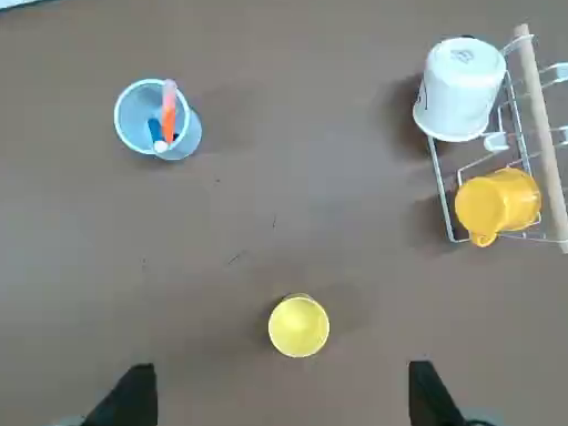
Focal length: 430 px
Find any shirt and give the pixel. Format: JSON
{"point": null}
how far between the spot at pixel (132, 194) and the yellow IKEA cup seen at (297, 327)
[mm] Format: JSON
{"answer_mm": 303}
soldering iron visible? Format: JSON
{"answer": false}
